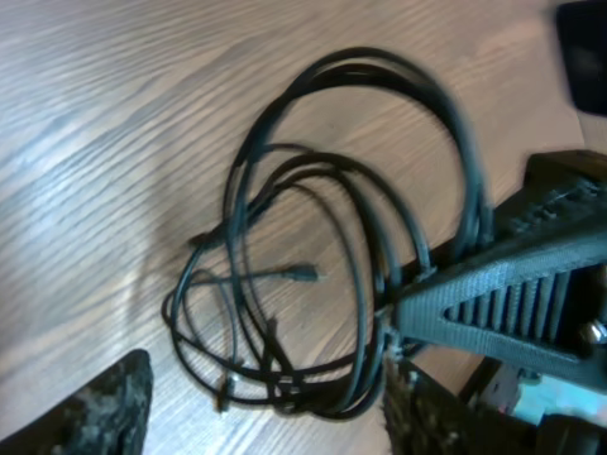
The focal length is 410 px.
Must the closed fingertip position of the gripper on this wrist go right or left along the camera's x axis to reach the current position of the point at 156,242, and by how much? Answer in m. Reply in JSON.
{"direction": "left", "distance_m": 0.108}

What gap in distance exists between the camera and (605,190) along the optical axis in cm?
14.1

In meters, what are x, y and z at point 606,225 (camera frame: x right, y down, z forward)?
(0.088, -0.001, 0.125)

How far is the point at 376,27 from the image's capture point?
468 mm

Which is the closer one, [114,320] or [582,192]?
[582,192]

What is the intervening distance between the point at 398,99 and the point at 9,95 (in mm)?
388

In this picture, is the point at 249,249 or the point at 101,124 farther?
the point at 249,249

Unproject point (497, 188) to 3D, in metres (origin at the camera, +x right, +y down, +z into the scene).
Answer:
(0.278, -0.055, 0.610)

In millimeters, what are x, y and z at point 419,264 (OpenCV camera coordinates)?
(39, 13, 143)

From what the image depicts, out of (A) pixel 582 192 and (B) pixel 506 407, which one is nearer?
(A) pixel 582 192

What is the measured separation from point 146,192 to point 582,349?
28.1cm

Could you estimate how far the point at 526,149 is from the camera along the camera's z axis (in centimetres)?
66.1

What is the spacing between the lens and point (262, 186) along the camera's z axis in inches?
14.74

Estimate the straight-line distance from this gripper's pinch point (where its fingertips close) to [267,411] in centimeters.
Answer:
30.9

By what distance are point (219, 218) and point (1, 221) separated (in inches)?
6.18

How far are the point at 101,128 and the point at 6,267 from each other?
116 mm

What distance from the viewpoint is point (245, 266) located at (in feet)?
1.19

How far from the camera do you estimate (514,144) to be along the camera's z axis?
63.9 cm

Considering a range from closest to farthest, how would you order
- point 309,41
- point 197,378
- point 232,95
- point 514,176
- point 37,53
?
1. point 37,53
2. point 197,378
3. point 232,95
4. point 309,41
5. point 514,176

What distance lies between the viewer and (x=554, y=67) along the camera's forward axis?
72.8cm

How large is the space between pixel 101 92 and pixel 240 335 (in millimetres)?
226

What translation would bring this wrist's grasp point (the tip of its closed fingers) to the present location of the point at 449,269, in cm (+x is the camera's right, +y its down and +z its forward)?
(5.5, -2.0, 4.3)

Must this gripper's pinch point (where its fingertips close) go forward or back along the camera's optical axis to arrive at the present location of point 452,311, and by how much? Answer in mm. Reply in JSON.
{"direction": "forward", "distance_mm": 46}

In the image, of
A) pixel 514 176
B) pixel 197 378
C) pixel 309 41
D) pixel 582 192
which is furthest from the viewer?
pixel 514 176

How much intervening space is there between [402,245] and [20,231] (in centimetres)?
37.8

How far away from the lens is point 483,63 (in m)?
0.60

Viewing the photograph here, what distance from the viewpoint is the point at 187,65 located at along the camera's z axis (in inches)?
13.12
